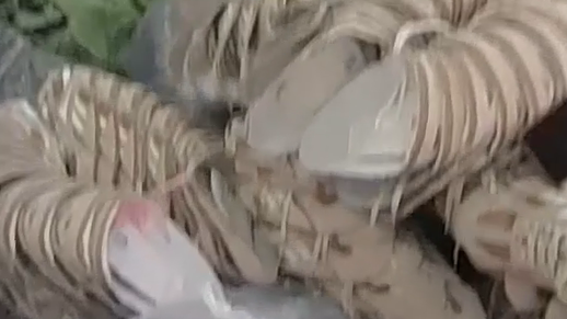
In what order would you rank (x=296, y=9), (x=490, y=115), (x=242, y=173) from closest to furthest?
(x=490, y=115)
(x=296, y=9)
(x=242, y=173)

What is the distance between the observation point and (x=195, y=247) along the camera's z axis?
1.054 metres

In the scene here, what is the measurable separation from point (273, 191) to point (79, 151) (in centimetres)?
32.1

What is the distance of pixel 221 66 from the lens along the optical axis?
3.561 ft

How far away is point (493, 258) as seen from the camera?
0.834 meters

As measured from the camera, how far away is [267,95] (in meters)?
0.923

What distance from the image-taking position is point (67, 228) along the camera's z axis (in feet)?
2.930

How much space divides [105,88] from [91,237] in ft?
1.068

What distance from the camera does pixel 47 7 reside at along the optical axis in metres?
1.612

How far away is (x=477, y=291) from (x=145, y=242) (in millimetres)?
509

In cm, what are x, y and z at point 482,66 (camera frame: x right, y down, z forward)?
(23.3, -10.9, 80.3)

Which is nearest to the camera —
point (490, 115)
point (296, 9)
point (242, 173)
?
point (490, 115)

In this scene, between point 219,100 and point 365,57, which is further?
point 219,100

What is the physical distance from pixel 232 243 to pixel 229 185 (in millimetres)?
111

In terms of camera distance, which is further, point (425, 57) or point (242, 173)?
point (242, 173)

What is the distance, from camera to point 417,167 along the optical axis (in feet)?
2.640

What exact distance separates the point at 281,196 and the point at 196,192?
13.8 centimetres

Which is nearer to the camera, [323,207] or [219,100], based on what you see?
[323,207]

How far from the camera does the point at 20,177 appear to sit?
3.163 feet

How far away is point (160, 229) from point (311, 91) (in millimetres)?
320

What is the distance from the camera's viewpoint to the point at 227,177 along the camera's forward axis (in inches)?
42.70

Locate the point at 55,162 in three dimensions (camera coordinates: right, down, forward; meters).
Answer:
(-0.357, 0.005, 1.080)

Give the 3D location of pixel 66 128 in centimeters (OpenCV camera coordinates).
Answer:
(-34.7, -4.9, 110.4)
